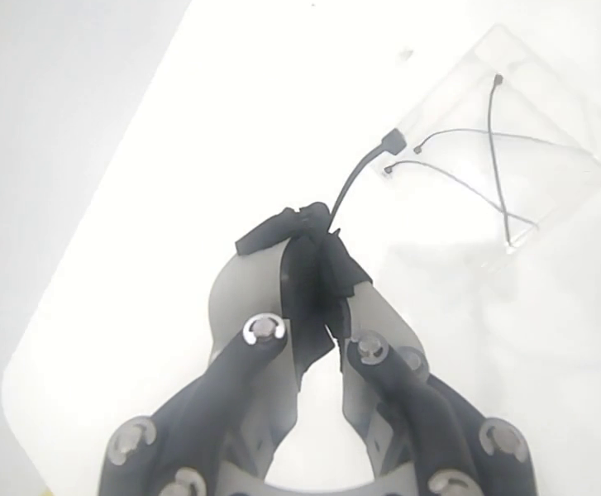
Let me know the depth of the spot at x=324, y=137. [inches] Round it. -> 10 in
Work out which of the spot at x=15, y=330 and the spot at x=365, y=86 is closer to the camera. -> The spot at x=365, y=86
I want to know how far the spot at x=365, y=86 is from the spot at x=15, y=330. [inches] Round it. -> 72 in
